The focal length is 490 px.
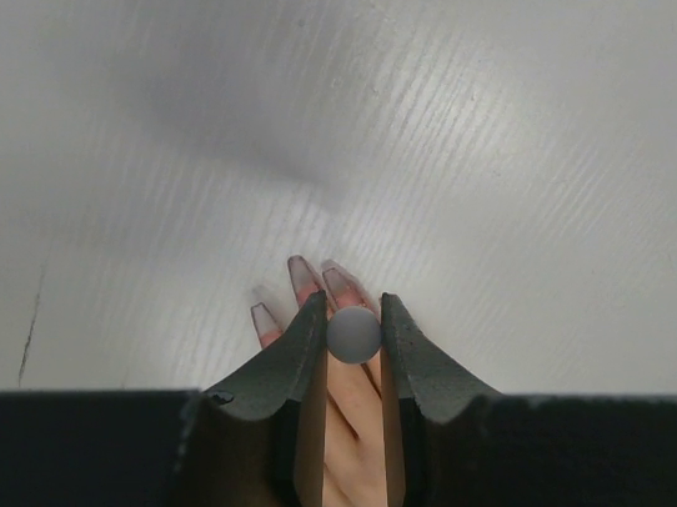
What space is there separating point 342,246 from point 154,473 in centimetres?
16.8

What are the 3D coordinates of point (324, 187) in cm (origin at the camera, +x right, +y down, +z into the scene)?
(-0.5, -2.5, 18.6)

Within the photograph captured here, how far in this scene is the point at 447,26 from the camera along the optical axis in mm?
161

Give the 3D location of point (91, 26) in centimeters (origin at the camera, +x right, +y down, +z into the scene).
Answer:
(-7.7, -7.1, 15.5)

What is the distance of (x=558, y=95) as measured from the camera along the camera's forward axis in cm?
17.5

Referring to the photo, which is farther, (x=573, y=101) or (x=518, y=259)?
(x=518, y=259)

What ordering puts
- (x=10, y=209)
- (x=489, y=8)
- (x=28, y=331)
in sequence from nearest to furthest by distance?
(x=489, y=8) → (x=10, y=209) → (x=28, y=331)

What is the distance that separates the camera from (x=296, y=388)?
0.078m

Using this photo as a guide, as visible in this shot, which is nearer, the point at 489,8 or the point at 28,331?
the point at 489,8

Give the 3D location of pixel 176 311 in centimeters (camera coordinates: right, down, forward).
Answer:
(-6.7, 2.4, 20.8)

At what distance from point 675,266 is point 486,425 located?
234mm

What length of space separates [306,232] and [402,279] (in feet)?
0.152

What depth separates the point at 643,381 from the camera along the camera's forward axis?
0.251m

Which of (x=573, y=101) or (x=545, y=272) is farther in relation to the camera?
(x=545, y=272)

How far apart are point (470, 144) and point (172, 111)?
107 millimetres

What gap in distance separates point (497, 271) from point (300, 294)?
86mm

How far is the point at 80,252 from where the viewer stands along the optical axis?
0.192m

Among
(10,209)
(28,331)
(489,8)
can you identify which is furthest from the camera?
(28,331)

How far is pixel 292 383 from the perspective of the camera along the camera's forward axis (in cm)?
8.2

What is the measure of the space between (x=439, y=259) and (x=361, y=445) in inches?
3.52

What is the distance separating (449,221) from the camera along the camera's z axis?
7.75 inches

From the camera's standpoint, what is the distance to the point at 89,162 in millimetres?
175

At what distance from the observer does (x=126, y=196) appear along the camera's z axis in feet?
0.598
